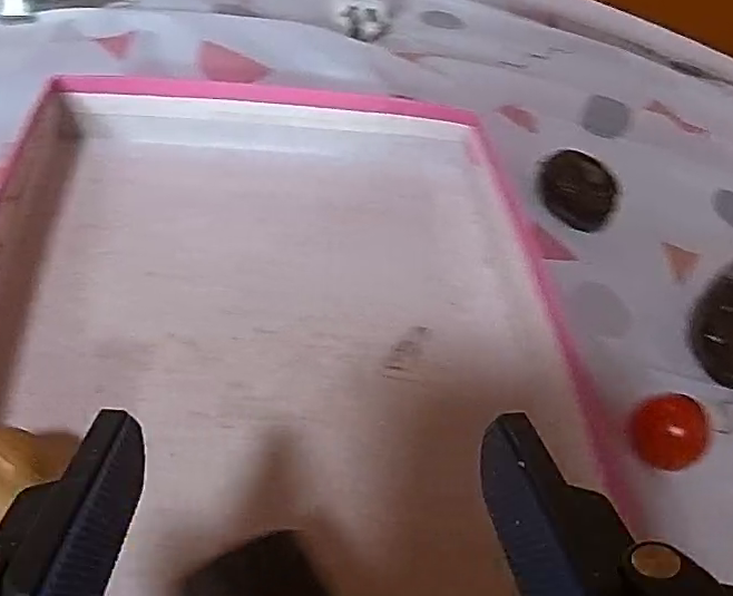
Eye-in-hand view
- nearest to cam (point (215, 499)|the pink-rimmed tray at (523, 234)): Point (215, 499).
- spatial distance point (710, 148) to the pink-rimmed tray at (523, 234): 21.2 centimeters.
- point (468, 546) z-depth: 19.3 centimeters.
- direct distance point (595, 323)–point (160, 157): 19.6 centimeters.
